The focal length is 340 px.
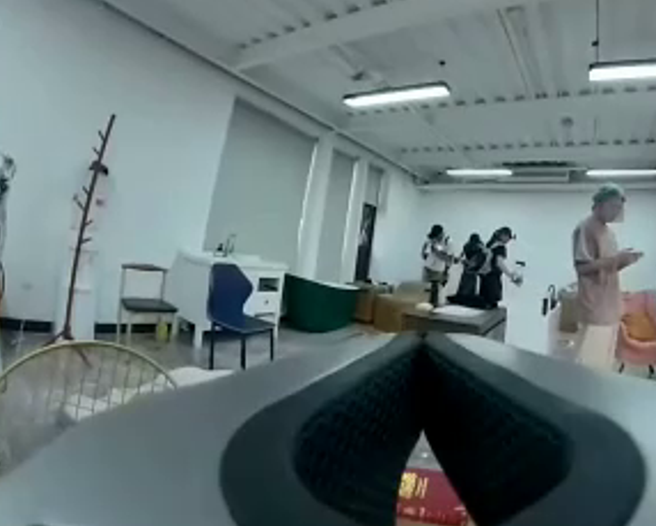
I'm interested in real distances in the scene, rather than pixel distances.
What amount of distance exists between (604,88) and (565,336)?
3.257 m

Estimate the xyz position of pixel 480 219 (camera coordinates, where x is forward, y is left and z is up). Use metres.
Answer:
(4.855, -2.267, 0.581)

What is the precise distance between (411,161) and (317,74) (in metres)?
2.154

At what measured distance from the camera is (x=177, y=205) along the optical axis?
10.766 ft

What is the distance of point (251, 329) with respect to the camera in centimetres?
256.3

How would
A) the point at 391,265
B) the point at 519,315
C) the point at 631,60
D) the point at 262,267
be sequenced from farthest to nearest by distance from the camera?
the point at 391,265
the point at 262,267
the point at 519,315
the point at 631,60

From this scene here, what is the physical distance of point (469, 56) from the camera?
240.2cm

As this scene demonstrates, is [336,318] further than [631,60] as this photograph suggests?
Yes

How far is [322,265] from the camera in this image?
5007mm

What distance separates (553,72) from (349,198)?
338.3 centimetres

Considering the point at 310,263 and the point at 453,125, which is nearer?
the point at 453,125

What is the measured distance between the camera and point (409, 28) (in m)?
2.212

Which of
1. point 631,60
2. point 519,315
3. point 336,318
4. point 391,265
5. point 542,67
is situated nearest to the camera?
point 631,60

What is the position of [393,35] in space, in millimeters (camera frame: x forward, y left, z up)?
(2350, -467, 1815)

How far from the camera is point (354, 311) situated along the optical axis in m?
4.682

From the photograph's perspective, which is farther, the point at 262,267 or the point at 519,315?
the point at 262,267

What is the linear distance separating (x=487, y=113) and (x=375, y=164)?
202.1 cm

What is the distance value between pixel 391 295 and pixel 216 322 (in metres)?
2.681

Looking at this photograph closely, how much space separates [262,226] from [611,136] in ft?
15.008

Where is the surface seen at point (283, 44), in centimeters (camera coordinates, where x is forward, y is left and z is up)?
(266.7, 47.6, 185.3)

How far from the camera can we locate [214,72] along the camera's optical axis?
10.586 feet

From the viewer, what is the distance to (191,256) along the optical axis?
3.273m

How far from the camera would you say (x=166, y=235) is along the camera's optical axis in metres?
3.253
